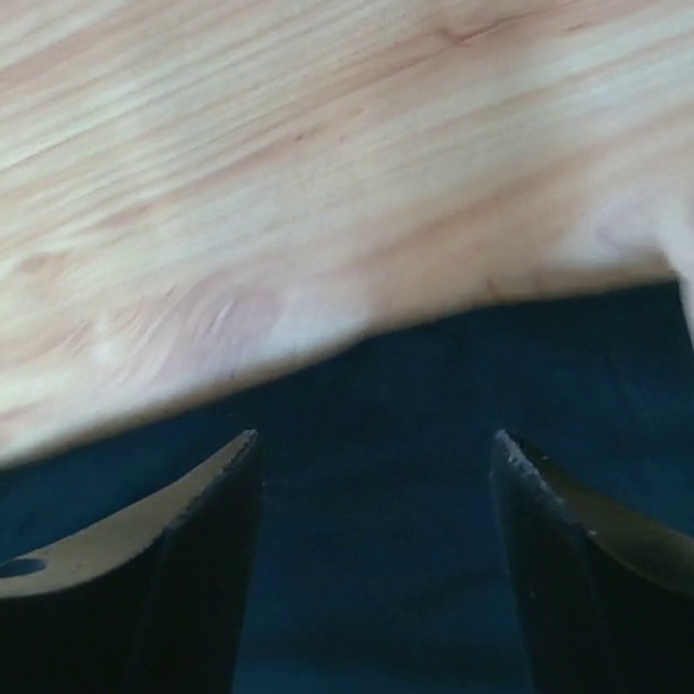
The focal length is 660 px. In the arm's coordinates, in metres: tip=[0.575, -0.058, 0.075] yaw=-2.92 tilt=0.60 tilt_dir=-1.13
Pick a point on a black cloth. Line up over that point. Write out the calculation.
Black cloth: at (381, 642)
Going straight down, the gripper lands at: (403, 385)
Error right in the image ≈ -0.008 m
Error up in the image ≈ -0.096 m
Image right, in the arm's axes = (cos(yaw), sin(yaw)) = (cos(-2.92), sin(-2.92)) = (-0.976, -0.220)
Image up, in the arm's axes = (-sin(yaw), cos(yaw)) = (0.220, -0.976)
Move = error right × image right + error up × image up = -0.008 × (-0.976, -0.220) + (-0.096) × (0.220, -0.976) = (-0.013, 0.095) m
New position = tip + move = (0.575, -0.058) + (-0.013, 0.095) = (0.562, 0.037) m
Length of the move = √((-0.013)² + 0.095²) = 0.096 m
Lined up before moving (within 0.02 m)? 0.096 ≥ 0.02, so no
